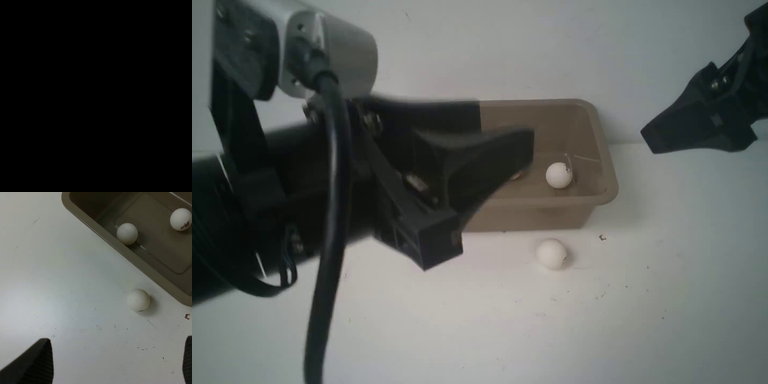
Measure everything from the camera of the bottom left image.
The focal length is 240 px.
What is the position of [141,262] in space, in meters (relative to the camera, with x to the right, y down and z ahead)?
(0.069, -0.038, 0.362)

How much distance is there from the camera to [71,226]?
0.510m

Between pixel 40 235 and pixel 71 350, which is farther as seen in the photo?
pixel 40 235

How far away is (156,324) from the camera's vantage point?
42.1 centimetres

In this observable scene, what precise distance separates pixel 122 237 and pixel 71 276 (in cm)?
12.2

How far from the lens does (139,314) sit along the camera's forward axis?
431 mm

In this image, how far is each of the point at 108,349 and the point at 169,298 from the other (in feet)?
0.472

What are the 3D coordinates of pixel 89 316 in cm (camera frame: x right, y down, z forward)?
(-1.1, 5.3, 44.2)

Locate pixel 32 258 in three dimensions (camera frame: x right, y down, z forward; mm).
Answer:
(-128, -60, 498)

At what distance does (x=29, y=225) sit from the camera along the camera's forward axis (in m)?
0.524

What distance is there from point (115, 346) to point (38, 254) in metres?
0.241

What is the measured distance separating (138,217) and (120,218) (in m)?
0.038

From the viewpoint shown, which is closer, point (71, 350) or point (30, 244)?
point (71, 350)

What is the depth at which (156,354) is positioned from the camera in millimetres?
405

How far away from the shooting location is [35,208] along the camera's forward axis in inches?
21.10

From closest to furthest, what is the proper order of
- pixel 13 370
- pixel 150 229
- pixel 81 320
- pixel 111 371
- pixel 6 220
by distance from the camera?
pixel 13 370
pixel 111 371
pixel 81 320
pixel 150 229
pixel 6 220

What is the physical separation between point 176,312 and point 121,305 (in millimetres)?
99

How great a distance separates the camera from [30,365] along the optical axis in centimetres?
9.1

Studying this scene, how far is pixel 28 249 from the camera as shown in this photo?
0.505 metres

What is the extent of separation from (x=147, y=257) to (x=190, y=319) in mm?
141

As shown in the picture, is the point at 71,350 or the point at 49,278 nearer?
the point at 71,350

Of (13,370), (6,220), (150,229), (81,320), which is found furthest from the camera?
(6,220)

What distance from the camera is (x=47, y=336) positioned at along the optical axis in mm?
442
